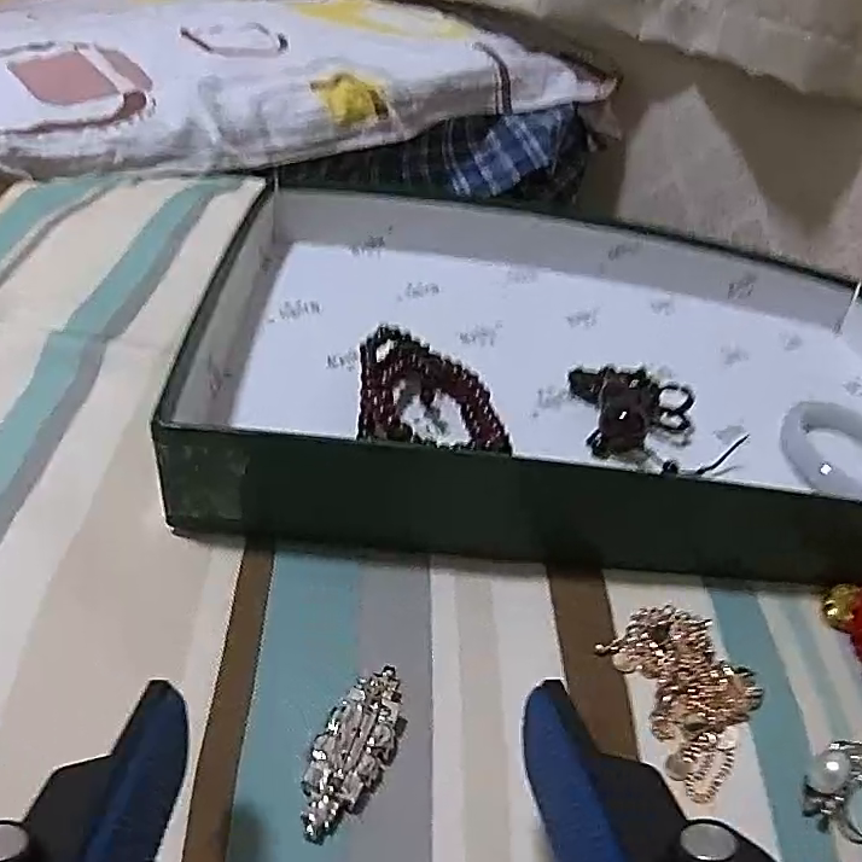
What would you say the width of the silver brooch at pixel column 353, row 756 is? Answer in millimeters.
Answer:
17 mm
Please tell me the depth of the silver brooch at pixel column 353, row 756 as seen from the camera. Answer in millimeters.
Answer:
151 mm
